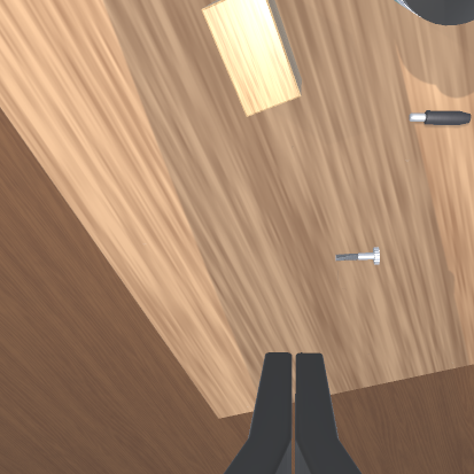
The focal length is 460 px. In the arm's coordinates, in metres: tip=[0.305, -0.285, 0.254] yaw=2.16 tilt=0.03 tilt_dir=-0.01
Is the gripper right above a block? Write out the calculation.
Block: pixel (255, 52)
Going straight down, the gripper lands at: (301, 97)
Offset right in the picture ≈ -0.027 m
Offset up in the picture ≈ 0.036 m
Picture right, in the arm's axes = (cos(yaw), sin(yaw)) = (cos(2.16), sin(2.16)) = (-0.556, 0.831)
Picture up, in the arm's axes = (-sin(yaw), cos(yaw)) = (-0.831, -0.556)
Move = offset right × picture right + offset up × picture up = -0.027 × (-0.556, 0.831) + 0.036 × (-0.831, -0.556) = (-0.015, -0.042) m
Goal = tip + move = (0.305, -0.285) + (-0.015, -0.042) = (0.290, -0.327) m
Length of the move = √((-0.015)² + (-0.042)²) = 0.045 m
Lined up (within 0.02 m)? 0.045 ≥ 0.02, so no
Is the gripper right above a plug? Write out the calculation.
Plug: pixel (441, 117)
Going straight down, the gripper lands at: (301, 97)
Offset right in the picture ≈ 0.096 m
Offset up in the picture ≈ -0.011 m
Picture right, in the arm's axes = (cos(yaw), sin(yaw)) = (cos(2.16), sin(2.16)) = (-0.556, 0.831)
Picture up, in the arm's axes = (-sin(yaw), cos(yaw)) = (-0.831, -0.556)
Move = offset right × picture right + offset up × picture up = 0.096 × (-0.556, 0.831) + (-0.011) × (-0.831, -0.556) = (-0.044, 0.086) m
Goal = tip + move = (0.305, -0.285) + (-0.044, 0.086) = (0.261, -0.199) m
Length of the move = √((-0.044)² + 0.086²) = 0.097 m
Lined up (within 0.02 m)? 0.097 ≥ 0.02, so no
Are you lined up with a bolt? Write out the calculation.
Bolt: pixel (360, 256)
Going straight down, the gripper lands at: (301, 97)
Offset right in the picture ≈ 0.051 m
Offset up in the picture ≈ -0.124 m
Picture right, in the arm's axes = (cos(yaw), sin(yaw)) = (cos(2.16), sin(2.16)) = (-0.556, 0.831)
Picture up, in the arm's axes = (-sin(yaw), cos(yaw)) = (-0.831, -0.556)
Move = offset right × picture right + offset up × picture up = 0.051 × (-0.556, 0.831) + (-0.124) × (-0.831, -0.556) = (0.075, 0.111) m
Goal = tip + move = (0.305, -0.285) + (0.075, 0.111) = (0.380, -0.174) m
Length of the move = √(0.075² + 0.111²) = 0.134 m
Lined up (within 0.02 m)? 0.134 ≥ 0.02, so no
